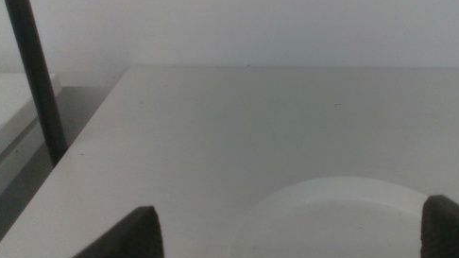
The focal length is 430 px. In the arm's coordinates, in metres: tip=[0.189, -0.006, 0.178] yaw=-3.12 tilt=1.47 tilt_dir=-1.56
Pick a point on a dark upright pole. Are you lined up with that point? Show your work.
Dark upright pole: pixel (31, 57)
Going straight down, the gripper lands: below the image
Error right in the image ≈ -0.228 m
Error up in the image ≈ 0.288 m
Image right, in the arm's axes = (cos(yaw), sin(yaw)) = (cos(-3.12), sin(-3.12)) = (-1.000, -0.022)
Image up, in the arm's axes = (-sin(yaw), cos(yaw)) = (0.022, -1.000)
Move = error right × image right + error up × image up = -0.228 × (-1.000, -0.022) + 0.288 × (0.022, -1.000) = (0.234, -0.283) m
Target = tip + move = (0.189, -0.006) + (0.234, -0.283) = (0.423, -0.289) m
Length of the move = √(0.234² + (-0.283)²) = 0.367 m
Lined up (within 0.02 m)? 0.367 ≥ 0.02, so no
